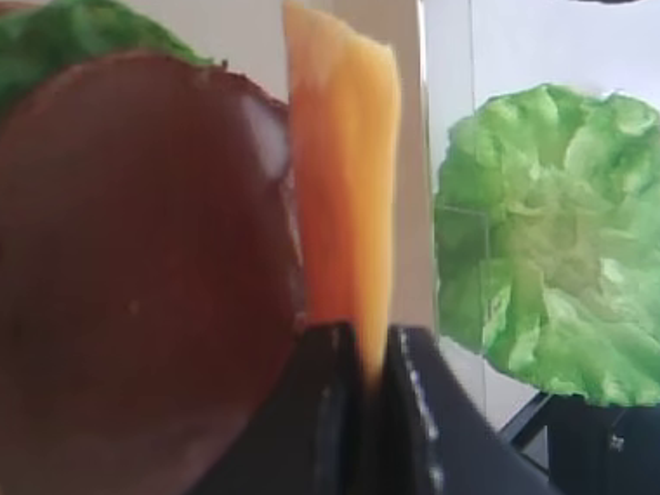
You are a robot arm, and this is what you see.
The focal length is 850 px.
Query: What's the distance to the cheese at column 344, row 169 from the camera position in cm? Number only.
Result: 10.6
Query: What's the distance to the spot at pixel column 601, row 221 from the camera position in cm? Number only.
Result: 28.1
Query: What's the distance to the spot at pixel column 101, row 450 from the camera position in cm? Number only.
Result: 15.3
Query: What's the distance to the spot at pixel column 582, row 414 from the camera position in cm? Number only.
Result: 45.2
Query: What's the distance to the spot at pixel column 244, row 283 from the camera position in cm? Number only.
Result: 17.3
